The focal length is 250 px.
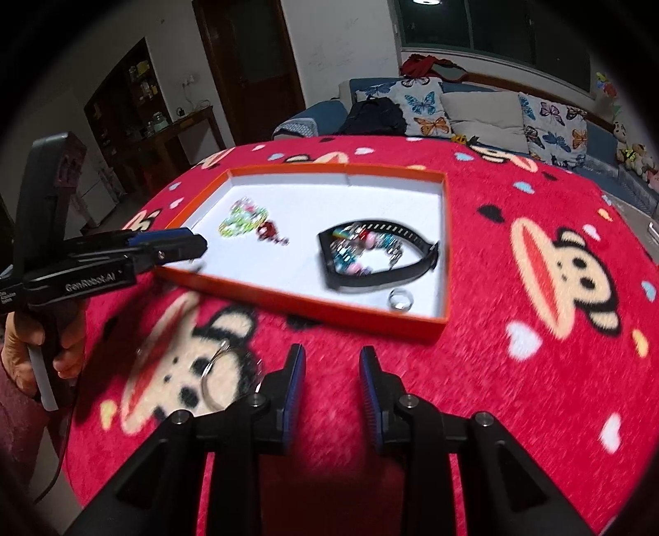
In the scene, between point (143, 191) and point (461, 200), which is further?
point (143, 191)

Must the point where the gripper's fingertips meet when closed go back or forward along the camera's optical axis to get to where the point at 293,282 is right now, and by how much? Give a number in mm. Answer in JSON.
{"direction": "forward", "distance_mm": 53}

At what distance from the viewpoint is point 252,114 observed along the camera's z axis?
1.831 meters

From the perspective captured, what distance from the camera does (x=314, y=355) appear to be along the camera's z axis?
14.5cm

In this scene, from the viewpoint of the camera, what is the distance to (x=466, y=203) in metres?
0.220

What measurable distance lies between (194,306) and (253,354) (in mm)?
76

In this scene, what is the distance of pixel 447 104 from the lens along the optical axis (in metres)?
1.046

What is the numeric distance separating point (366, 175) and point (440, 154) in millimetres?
146

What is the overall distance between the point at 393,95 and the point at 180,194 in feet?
4.392

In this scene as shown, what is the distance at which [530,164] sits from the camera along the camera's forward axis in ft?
0.872

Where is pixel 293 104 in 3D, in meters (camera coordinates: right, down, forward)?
(-0.316, -1.504, 1.714)

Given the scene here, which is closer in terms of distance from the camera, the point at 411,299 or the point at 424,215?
the point at 411,299

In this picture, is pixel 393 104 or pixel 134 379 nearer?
pixel 134 379

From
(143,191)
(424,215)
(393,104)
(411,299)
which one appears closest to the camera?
(411,299)

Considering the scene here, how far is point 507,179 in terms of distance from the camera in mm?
240

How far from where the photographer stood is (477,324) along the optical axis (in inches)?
5.51

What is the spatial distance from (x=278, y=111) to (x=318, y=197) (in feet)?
6.963

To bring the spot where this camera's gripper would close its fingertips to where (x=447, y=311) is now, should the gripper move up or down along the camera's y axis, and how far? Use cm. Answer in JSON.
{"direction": "up", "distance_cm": 2.3}

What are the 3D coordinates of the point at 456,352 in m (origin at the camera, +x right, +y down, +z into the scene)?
(0.073, 0.039, 0.132)

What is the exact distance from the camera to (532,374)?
0.109 metres

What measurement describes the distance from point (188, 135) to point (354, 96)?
1726mm

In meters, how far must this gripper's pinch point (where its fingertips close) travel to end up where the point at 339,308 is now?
0.025

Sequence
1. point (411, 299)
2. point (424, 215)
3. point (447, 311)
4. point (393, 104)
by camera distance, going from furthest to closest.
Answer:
1. point (393, 104)
2. point (424, 215)
3. point (411, 299)
4. point (447, 311)

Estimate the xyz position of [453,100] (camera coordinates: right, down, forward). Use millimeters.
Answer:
(681, -1027, 1013)

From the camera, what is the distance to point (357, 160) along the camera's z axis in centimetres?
30.8

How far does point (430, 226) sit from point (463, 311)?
85mm

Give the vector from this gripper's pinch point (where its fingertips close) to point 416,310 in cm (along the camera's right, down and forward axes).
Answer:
(5.3, -2.1, 2.5)
